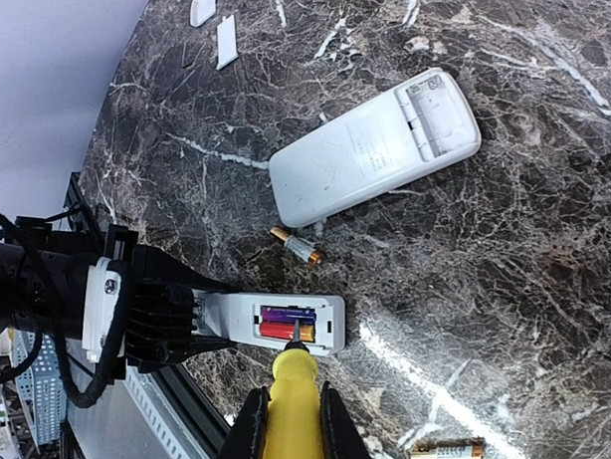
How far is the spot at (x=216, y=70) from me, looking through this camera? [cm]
Around 30.2 centimetres
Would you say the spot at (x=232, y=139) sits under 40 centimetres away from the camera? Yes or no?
Yes
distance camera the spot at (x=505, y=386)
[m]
Around 0.149 metres
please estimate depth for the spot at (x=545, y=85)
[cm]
Around 14.4 centimetres
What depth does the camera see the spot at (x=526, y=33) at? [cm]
Around 14.8 centimetres
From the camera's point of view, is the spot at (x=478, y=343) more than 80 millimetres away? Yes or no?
Yes
